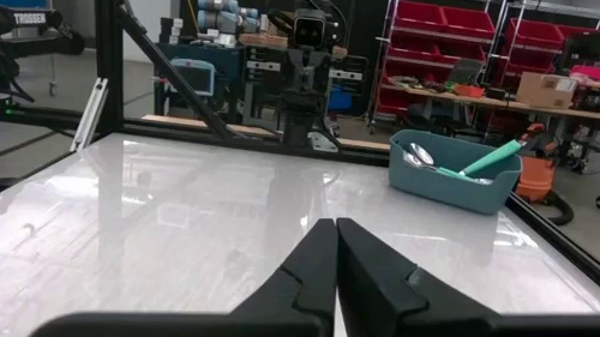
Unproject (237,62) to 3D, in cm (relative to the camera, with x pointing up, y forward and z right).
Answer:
(67.9, 248.4, -40.4)

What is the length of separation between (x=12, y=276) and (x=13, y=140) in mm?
3245

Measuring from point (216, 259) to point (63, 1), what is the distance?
509.3 cm

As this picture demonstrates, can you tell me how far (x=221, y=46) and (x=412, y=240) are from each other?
7.311ft

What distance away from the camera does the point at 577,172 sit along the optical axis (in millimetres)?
3740

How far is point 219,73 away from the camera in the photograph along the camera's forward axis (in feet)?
8.258

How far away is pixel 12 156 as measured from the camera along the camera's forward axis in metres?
2.622

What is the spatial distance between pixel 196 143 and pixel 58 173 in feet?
0.821

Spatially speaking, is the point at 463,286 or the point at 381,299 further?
the point at 463,286

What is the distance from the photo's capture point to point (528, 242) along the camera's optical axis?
0.513m

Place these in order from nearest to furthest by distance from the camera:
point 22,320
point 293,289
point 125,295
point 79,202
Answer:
point 293,289
point 22,320
point 125,295
point 79,202

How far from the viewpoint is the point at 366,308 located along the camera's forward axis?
0.075 meters

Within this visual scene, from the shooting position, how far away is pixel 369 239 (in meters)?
0.089

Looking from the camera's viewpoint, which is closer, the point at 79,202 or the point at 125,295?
the point at 125,295

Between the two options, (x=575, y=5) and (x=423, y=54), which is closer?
(x=423, y=54)

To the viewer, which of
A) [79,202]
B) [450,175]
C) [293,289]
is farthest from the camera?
[450,175]

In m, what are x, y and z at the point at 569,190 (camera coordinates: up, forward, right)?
(-0.185, 3.338, 2.320)

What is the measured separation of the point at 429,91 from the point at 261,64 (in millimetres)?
2559

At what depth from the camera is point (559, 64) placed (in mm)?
3547

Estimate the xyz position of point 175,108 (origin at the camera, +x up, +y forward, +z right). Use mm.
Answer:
(412, 2647, -851)

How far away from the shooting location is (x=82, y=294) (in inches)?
12.33

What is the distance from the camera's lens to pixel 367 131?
11.583 feet

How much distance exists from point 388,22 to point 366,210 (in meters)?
3.488
